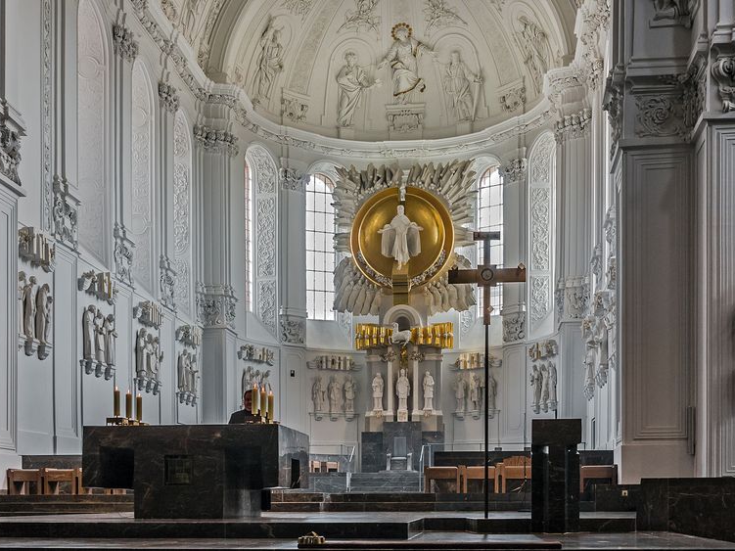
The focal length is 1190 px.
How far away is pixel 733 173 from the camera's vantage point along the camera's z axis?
42.3 feet

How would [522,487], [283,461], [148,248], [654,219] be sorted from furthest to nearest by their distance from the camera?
[148,248] → [522,487] → [654,219] → [283,461]

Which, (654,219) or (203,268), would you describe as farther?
(203,268)

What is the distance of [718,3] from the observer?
1304 cm

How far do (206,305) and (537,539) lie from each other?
21.2m

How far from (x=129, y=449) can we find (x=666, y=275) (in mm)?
7127

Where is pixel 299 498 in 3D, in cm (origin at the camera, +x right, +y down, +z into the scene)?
(-86, 284, 1518)

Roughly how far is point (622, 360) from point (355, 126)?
20.8m

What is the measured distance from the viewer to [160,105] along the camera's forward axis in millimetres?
25981

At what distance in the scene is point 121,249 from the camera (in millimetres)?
22884

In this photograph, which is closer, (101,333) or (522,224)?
(101,333)

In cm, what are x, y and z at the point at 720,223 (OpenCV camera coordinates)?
(378, -56, 1283)

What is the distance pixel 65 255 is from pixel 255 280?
12.3m

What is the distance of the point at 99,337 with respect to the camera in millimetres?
21024

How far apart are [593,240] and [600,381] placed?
3.23 m

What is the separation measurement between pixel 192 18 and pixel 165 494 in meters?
20.3

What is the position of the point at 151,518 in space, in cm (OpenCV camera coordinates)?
(-169, 190, 930)

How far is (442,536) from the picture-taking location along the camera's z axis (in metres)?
9.31

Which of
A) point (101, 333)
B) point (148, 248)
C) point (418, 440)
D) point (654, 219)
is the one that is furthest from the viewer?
point (418, 440)

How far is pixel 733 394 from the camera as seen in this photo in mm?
12615

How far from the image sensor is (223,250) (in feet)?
95.5

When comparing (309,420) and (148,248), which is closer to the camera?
(148,248)

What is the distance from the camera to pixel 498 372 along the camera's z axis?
102ft
